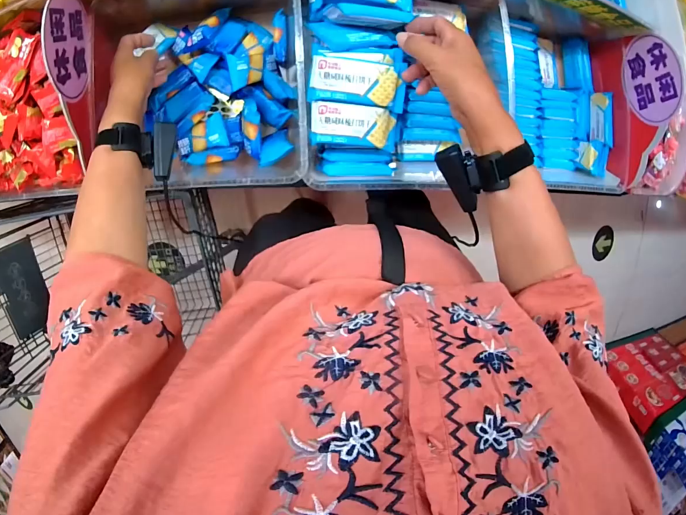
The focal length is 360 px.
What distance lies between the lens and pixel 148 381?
7.90 inches

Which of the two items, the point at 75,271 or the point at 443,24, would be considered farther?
the point at 443,24

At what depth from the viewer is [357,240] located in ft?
1.256

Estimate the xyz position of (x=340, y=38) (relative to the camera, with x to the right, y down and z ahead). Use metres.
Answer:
(0.008, -0.250, 0.359)

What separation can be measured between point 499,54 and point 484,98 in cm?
29.2

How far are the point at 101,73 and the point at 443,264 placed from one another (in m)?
0.523

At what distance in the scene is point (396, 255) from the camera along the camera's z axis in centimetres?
35.7

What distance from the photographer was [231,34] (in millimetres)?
445

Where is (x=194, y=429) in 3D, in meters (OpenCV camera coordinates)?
(-0.070, 0.089, 0.155)

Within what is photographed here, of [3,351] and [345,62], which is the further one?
[3,351]

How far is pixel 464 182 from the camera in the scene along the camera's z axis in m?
0.359

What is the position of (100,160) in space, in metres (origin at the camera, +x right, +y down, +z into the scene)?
(-0.252, -0.102, 0.302)

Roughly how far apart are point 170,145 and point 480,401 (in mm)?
403

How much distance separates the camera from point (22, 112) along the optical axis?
306mm

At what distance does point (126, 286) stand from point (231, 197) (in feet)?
3.516

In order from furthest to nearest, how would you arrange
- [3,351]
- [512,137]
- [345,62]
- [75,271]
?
1. [3,351]
2. [345,62]
3. [512,137]
4. [75,271]

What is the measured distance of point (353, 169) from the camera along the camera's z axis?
0.471m

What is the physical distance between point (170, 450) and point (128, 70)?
41.9 centimetres

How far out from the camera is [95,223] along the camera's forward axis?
0.280m

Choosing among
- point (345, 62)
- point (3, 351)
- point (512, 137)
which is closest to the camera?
point (512, 137)

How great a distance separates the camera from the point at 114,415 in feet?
0.522

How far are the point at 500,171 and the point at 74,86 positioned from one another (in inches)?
19.56

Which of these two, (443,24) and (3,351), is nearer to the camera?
(443,24)
